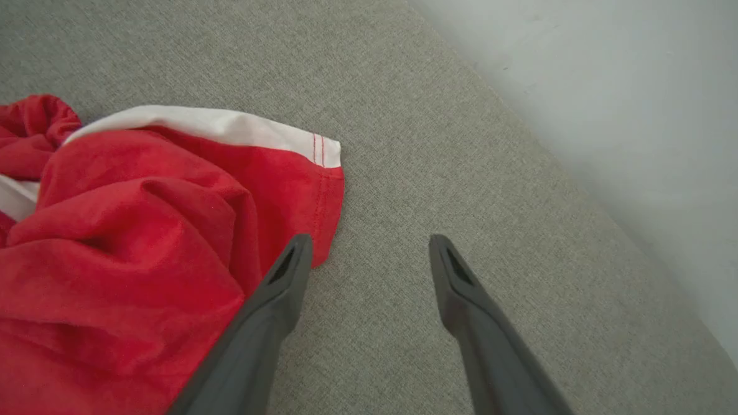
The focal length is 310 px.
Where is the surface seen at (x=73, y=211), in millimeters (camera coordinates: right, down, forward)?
(-108, 1, 109)

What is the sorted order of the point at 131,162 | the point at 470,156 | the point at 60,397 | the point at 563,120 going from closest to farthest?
the point at 60,397 < the point at 131,162 < the point at 470,156 < the point at 563,120

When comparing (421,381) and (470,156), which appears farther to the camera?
(470,156)

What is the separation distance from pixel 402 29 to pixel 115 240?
0.235m

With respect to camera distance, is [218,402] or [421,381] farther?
[421,381]

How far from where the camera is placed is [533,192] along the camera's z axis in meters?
0.240

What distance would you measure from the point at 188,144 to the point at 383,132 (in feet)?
0.391

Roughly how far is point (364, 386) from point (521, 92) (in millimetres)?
332

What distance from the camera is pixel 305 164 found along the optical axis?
0.179 metres

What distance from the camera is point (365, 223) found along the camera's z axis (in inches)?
7.76

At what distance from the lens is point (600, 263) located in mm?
244

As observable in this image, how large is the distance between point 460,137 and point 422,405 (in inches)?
7.24

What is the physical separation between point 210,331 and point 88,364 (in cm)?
3.8

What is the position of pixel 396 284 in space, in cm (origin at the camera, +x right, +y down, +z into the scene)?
(1.7, 4.9, 19.4)

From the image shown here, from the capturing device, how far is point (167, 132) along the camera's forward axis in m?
0.146

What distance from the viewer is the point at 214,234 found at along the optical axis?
12.5 cm

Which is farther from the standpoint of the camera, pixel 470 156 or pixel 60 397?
pixel 470 156

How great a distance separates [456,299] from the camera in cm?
8.1

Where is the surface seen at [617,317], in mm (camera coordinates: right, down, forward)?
(198, 88, 237)

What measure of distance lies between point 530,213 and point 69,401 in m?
0.267

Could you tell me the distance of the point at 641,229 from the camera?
352 mm

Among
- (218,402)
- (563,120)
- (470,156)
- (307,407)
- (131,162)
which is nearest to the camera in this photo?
(218,402)

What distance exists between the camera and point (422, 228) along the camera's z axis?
0.677 feet
